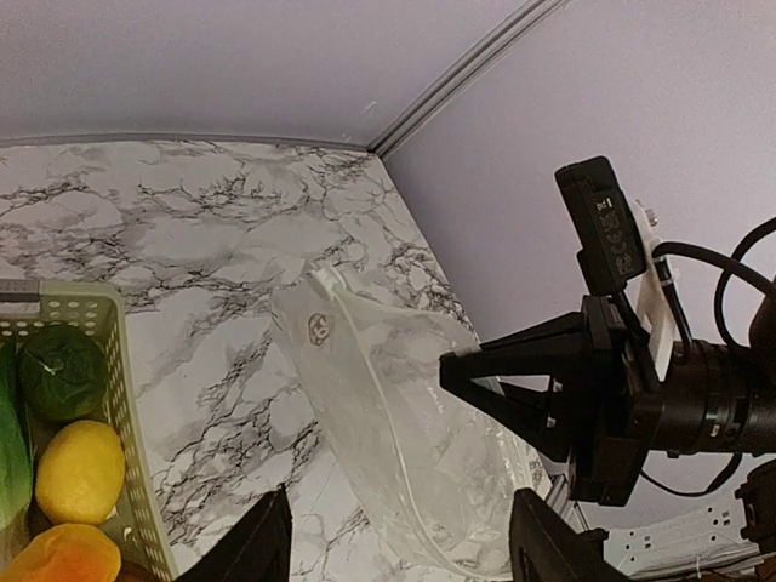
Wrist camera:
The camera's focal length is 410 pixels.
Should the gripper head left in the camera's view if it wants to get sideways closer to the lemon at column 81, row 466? yes
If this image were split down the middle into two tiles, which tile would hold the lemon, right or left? left
